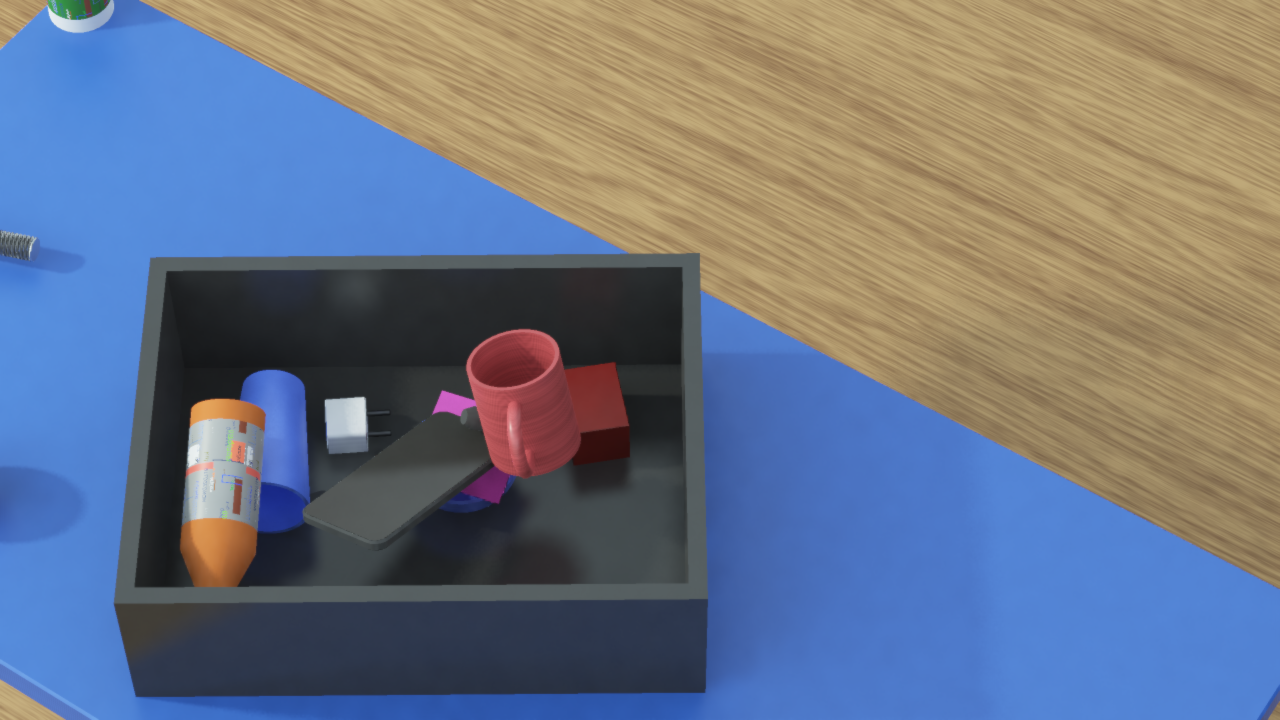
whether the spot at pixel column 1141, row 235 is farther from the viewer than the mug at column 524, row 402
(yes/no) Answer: yes
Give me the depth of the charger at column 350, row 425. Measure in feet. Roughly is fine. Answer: Depth: 8 feet.
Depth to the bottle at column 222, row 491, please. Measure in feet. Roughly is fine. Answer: Roughly 8 feet.
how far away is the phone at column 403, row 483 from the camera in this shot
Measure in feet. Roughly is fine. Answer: Looks like 8 feet.
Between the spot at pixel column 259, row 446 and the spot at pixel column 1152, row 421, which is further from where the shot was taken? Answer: The spot at pixel column 1152, row 421.
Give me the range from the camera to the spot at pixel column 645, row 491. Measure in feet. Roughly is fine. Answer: Maybe 8 feet.
